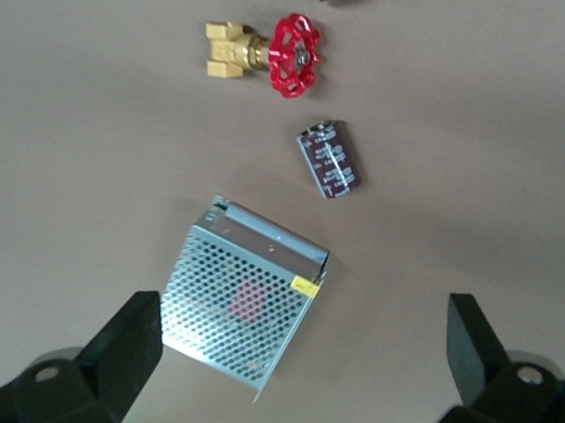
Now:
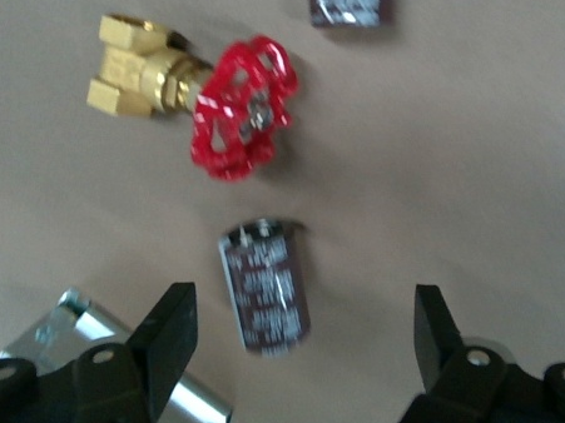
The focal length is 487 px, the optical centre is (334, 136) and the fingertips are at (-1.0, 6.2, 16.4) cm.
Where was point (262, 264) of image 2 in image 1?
[323, 140]
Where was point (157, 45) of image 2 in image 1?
[238, 33]
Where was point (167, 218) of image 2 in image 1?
[264, 137]
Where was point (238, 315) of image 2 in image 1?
[317, 179]
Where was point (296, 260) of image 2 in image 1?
[342, 139]
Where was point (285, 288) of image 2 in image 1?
[340, 155]
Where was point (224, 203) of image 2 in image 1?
[295, 119]
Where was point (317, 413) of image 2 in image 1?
[380, 239]
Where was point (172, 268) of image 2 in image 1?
[274, 168]
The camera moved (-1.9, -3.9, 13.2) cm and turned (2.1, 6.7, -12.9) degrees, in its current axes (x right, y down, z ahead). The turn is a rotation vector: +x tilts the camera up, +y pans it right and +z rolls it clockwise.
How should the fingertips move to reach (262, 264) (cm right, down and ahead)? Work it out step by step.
In image 1: (323, 140)
Lens distortion: small
Corrected for the turn = (323, 140) rotated by (-2.1, -6.7, 12.9) degrees = (263, 149)
Parallax in y = 149 - 264 = -115 px
Pixels from centre = 149 - 136 = 13 px
Depth = (focal length · move down - pixels from centre · move ahead) / parallax = (487 · (-3.9) - 13 · 13.2) / (-115) = (-1899.3 - 171.6) / (-115) = -2070.9 / (-115) = 18.0 cm
Right of the camera = (x - centre x) · depth / focal length = (262 - 334) · 18.0 / 487 = -2.7 cm
Down from the camera = (y - centre y) · depth / focal length = (264 - 136) · 18.0 / 487 = 4.7 cm
Offset = (right, down, depth) - fingertips = (-2.7, 4.7, 18.0) - (-1.0, 6.2, 16.4) = (-1.7, -1.5, 1.6) cm
Would the fingertips close on that exact spot? no
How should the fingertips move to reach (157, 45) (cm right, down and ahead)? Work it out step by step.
In image 1: (238, 33)
Lens distortion: small
Corrected for the turn = (238, 33) rotated by (-2.1, -6.7, 12.9) degrees = (203, 23)
Parallax in x = 203 - 157 = 46 px
Pixels from centre = 203 - 334 = -131 px
Depth = (focal length · move right - pixels from centre · move ahead) / parallax = (487 · (-1.9) - (-131) · 13.2) / 46 = (-925.3 - (-1729.2)) / 46 = 803.9 / 46 = 17.5 cm
Right of the camera = (x - centre x) · depth / focal length = (157 - 334) · 17.5 / 487 = -6.4 cm
Down from the camera = (y - centre y) · depth / focal length = (45 - 136) · 17.5 / 487 = -3.3 cm
Offset = (right, down, depth) - fingertips = (-6.4, -3.3, 17.5) - (-1.0, 6.2, 16.4) = (-5.4, -9.5, 1.1) cm
Would the fingertips close on that exact spot? no
